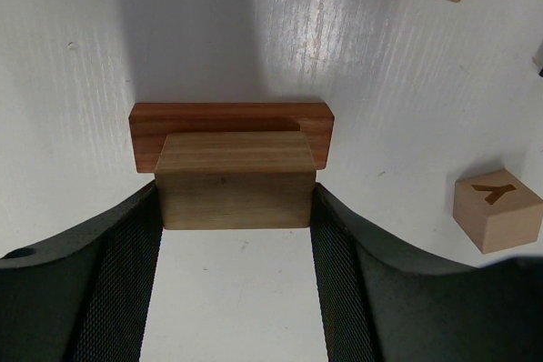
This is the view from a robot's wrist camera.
1. If we want the cube @ (498, 211) and the brown wood block @ (249, 179) less likely to touch, which way should the cube @ (498, 211) be nudged sideways in the picture, right or left?
right
2. Which appears later when sweeping across the photo from right to left, the cube @ (498, 211) or the brown wood block @ (249, 179)?
the brown wood block
